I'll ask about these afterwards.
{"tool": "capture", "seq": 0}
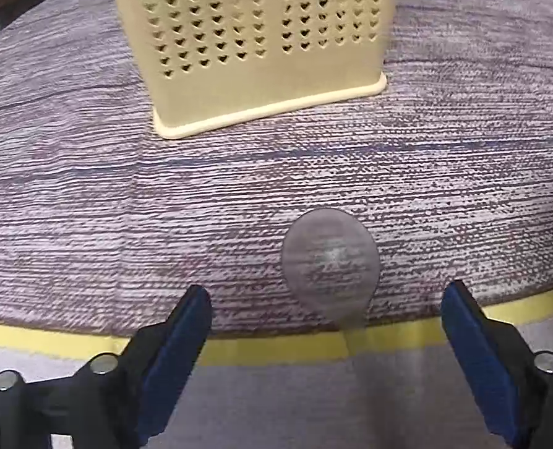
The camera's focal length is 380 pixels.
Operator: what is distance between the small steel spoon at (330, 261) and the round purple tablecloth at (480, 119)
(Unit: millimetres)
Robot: Best guess: 124mm.
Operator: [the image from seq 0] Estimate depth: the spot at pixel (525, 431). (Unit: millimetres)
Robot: Maybe 55mm.
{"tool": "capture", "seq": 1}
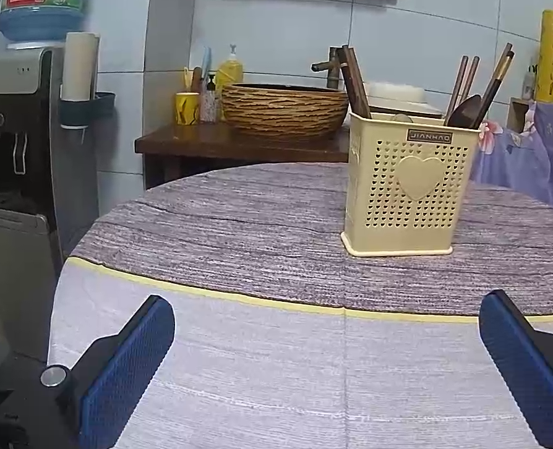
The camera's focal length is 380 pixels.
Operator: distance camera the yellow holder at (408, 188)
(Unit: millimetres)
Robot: I'd say 393mm.
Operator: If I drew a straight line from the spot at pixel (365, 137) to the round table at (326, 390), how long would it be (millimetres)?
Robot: About 248mm, straight-line.
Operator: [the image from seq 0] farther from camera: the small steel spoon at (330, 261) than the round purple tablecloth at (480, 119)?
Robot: No
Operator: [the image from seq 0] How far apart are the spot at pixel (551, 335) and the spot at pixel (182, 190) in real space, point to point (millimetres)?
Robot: Roughly 173mm.
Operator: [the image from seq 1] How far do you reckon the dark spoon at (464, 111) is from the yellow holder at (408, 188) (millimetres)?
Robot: About 127mm.
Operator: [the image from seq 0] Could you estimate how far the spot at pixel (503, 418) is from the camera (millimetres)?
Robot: Estimated at 64mm.
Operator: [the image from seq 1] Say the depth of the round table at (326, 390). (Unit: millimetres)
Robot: It's about 241mm away.
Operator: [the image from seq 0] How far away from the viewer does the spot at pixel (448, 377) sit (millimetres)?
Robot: It's 117mm away.
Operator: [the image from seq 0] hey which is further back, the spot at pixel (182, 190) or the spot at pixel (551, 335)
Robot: I'd go with the spot at pixel (182, 190).
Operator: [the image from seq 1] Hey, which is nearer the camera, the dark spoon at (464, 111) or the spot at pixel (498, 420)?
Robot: Looks like the spot at pixel (498, 420).
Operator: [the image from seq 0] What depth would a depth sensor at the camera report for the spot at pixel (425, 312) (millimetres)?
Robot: Roughly 132mm.
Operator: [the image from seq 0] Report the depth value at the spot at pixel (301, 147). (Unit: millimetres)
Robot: The spot at pixel (301, 147) sits about 181mm away.
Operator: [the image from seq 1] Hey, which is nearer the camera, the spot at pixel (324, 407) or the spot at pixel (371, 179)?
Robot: the spot at pixel (324, 407)
